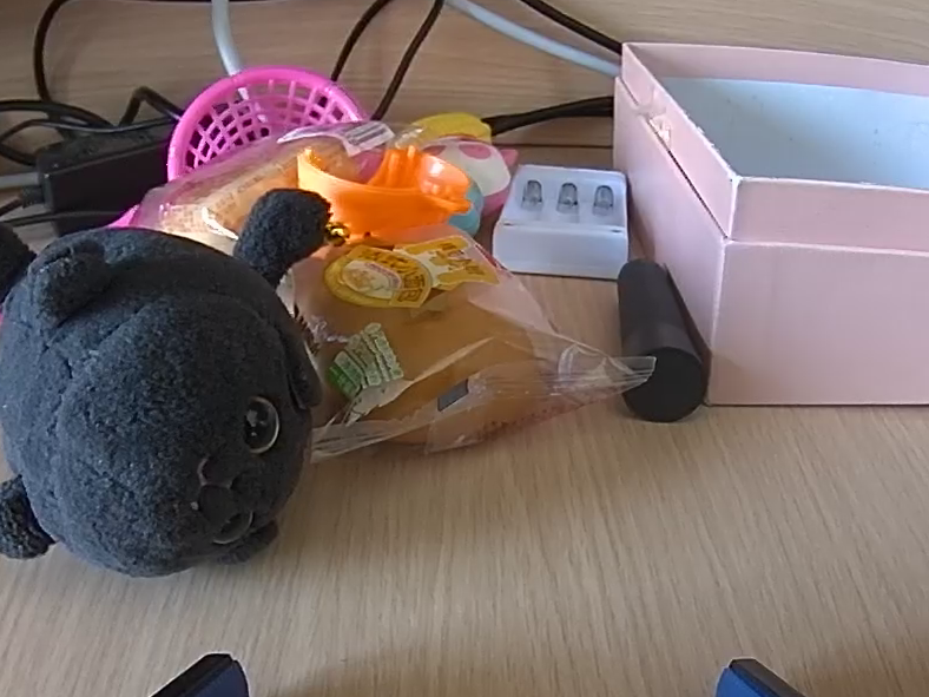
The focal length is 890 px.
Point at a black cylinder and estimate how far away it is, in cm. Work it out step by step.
Location: (660, 355)
Edge pixels: (620, 343), (701, 338)
Apparent size = sqrt((701 - 620)^2 + (343 - 338)^2) = 81 px
Real size: about 2.4 cm
Depth = focal length * real size / apparent size = 890 * 2.4 / 81 = 26.4 cm
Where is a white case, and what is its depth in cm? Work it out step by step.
Location: (564, 234)
Edge pixels: (499, 218), (627, 225)
Apparent size = sqrt((627 - 499)^2 + (225 - 218)^2) = 128 px
Real size: about 4.8 cm
Depth = focal length * real size / apparent size = 890 * 4.8 / 128 = 33.4 cm
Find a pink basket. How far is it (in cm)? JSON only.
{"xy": [259, 113], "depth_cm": 33.9}
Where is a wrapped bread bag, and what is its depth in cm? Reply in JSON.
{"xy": [442, 361], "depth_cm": 23.4}
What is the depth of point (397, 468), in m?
0.247
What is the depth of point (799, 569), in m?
0.217
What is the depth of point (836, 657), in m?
0.194
